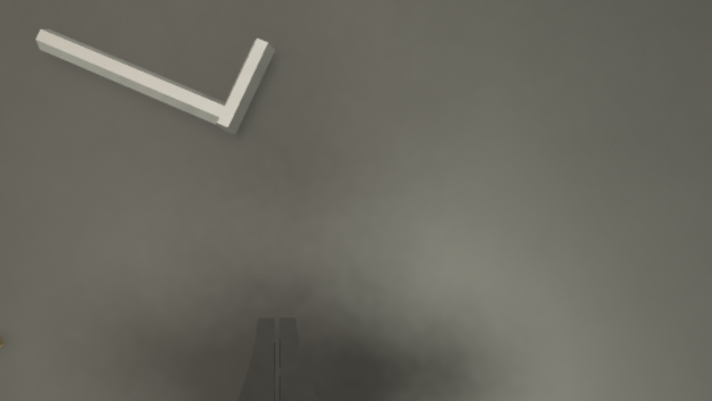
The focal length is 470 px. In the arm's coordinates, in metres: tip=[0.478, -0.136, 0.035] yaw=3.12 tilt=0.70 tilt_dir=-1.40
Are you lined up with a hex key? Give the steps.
Hex key: at (166, 86)
Spot straight below the gripper: (298, 326)
Error right in the image: about -0.045 m
Error up in the image: about 0.084 m
Image right, in the arm's axes = (cos(yaw), sin(yaw)) = (cos(3.12), sin(3.12)) = (-1.000, 0.022)
Image up, in the arm's axes = (-sin(yaw), cos(yaw)) = (-0.022, -1.000)
Move = error right * image right + error up * image up = -0.045 * (-1.000, 0.022) + 0.084 * (-0.022, -1.000) = (0.043, -0.085) m
Target = tip + move = (0.478, -0.136) + (0.043, -0.085) = (0.521, -0.221) m
Distance to move = sqrt(0.043^2 + (-0.085)^2) = 0.095 m
Lined up (within 0.02 m)? 0.095 >= 0.02, so no
